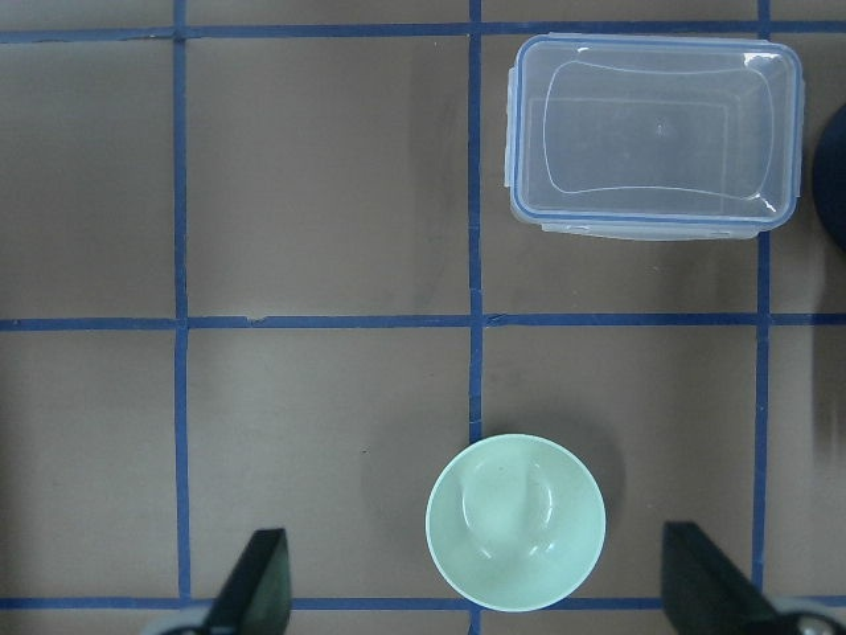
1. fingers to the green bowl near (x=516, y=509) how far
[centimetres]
36.3
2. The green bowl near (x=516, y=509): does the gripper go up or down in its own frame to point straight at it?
down
